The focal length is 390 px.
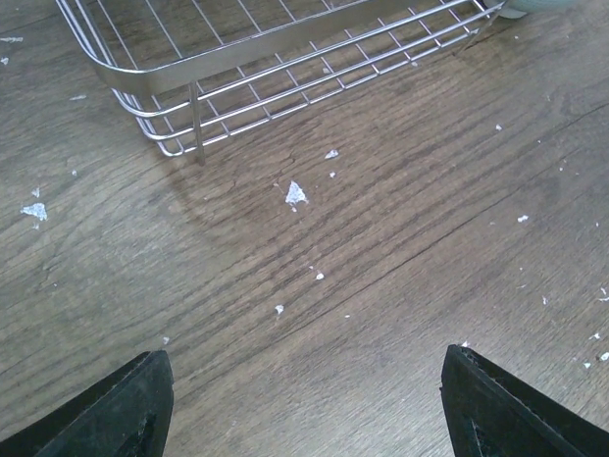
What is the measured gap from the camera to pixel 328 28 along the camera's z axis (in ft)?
0.576

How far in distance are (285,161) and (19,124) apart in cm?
18.0

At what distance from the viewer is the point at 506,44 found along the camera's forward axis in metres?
0.339

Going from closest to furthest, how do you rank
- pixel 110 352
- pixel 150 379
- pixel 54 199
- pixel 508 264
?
pixel 150 379 < pixel 110 352 < pixel 54 199 < pixel 508 264

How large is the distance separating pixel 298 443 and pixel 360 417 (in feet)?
0.125

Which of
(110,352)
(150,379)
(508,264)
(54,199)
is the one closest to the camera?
(150,379)

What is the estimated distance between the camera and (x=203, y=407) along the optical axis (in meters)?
0.211

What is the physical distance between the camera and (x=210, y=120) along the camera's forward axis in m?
0.257

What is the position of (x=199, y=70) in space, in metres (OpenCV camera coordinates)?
(-0.043, -0.065, 0.157)

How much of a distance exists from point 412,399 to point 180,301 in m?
0.150

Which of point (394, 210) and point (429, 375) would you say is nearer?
point (429, 375)

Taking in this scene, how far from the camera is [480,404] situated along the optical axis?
74mm

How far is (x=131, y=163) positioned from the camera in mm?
256

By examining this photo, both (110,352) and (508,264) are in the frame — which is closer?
(110,352)

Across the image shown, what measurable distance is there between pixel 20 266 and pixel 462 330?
274mm

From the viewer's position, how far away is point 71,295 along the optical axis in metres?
0.222

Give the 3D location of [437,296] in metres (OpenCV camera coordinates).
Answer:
(0.088, 0.045, 0.251)

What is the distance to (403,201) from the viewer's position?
27.2 centimetres

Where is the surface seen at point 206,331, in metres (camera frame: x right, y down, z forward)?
(-0.058, 0.061, 0.225)

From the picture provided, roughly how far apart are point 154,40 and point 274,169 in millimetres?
141

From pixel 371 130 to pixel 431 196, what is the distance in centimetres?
6.6

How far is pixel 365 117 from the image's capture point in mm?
292

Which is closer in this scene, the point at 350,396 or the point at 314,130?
the point at 350,396
